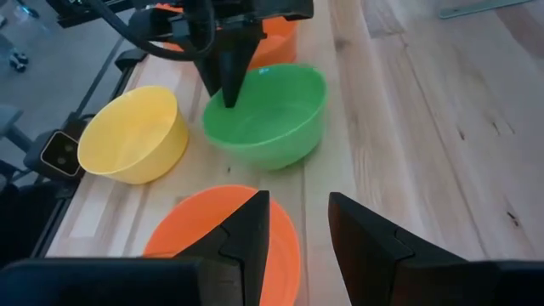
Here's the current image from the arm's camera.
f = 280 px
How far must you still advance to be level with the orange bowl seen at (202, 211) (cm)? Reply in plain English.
The axial distance from the jaws to the orange bowl seen at (202, 211) is 10.2 cm.
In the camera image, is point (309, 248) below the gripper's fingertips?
Yes.
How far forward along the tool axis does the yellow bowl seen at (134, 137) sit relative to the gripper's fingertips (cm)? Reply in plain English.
The along-axis distance from the fingertips to the yellow bowl seen at (134, 137) works out to 23.8 cm.
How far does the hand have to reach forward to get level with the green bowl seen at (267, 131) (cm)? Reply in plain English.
Looking down the gripper's axis, the fingertips are behind the green bowl seen at (267, 131) by 18.3 cm.
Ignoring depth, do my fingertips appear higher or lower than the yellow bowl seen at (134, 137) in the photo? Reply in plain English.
In the photo, the fingertips appear lower than the yellow bowl seen at (134, 137).
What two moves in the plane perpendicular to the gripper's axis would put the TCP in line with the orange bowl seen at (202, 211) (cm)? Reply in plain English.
The sideways and vertical offset from the gripper's axis to the orange bowl seen at (202, 211) is 6.8 cm to the left and 6.6 cm down.
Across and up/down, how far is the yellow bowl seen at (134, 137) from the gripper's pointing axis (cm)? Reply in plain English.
The in-plane displacement from the gripper axis to the yellow bowl seen at (134, 137) amounts to 18.4 cm to the left and 4.3 cm down.
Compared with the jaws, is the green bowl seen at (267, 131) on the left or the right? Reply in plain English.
The side of the gripper that the green bowl seen at (267, 131) is on is the left.
